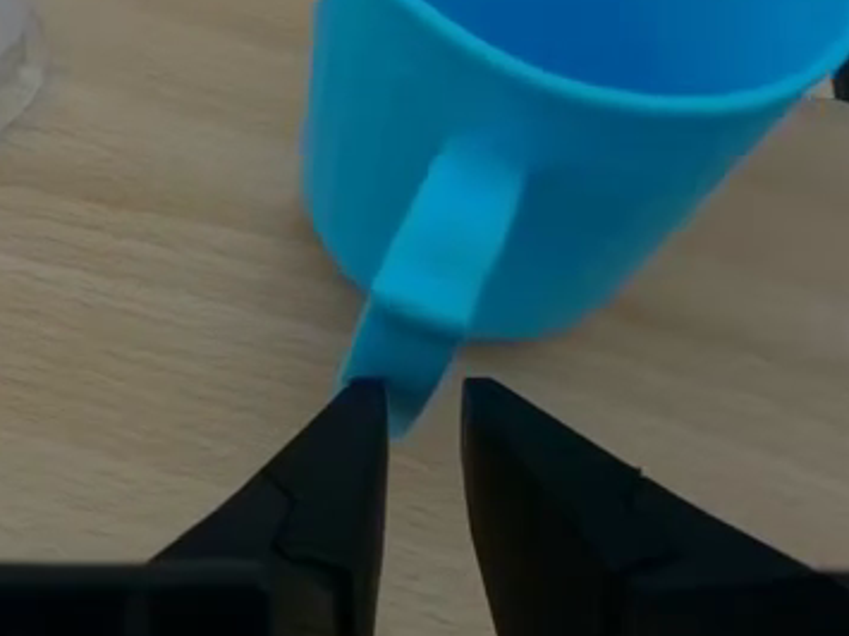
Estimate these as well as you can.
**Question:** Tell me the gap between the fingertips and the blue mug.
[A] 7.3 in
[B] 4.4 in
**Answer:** B

